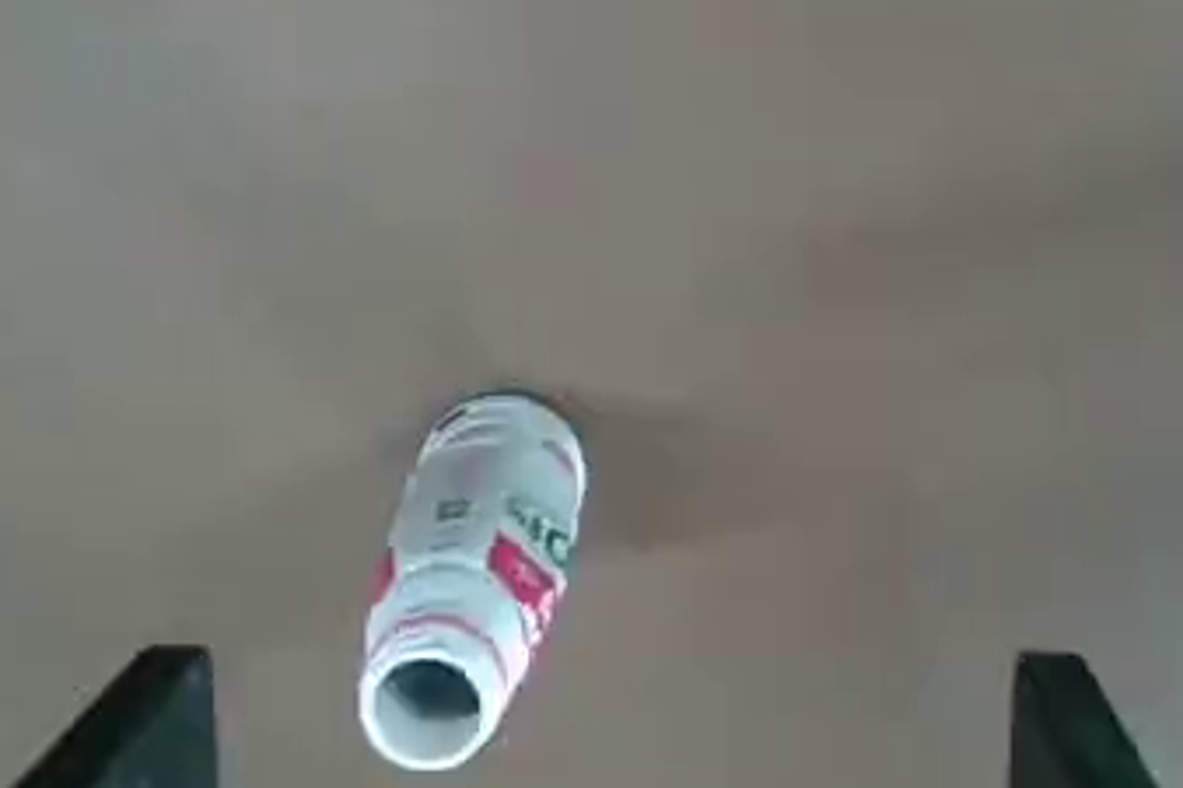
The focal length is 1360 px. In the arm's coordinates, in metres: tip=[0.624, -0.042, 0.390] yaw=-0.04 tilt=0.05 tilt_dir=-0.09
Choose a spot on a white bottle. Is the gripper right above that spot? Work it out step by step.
White bottle: pixel (484, 541)
Spot straight below the gripper: (645, 230)
Gap right in the image ≈ -0.050 m
Gap up in the image ≈ -0.078 m
Image right, in the arm's axes = (cos(yaw), sin(yaw)) = (cos(-0.04), sin(-0.04)) = (0.999, -0.040)
Image up, in the arm's axes = (-sin(yaw), cos(yaw)) = (0.040, 0.999)
Move = gap right × image right + gap up × image up = -0.050 × (0.999, -0.040) + (-0.078) × (0.040, 0.999) = (-0.053, -0.076) m
Target = tip + move = (0.624, -0.042) + (-0.053, -0.076) = (0.571, -0.118) m
Distance to move = √((-0.053)² + (-0.076)²) = 0.093 m
Lined up (within 0.02 m)? 0.093 ≥ 0.02, so no
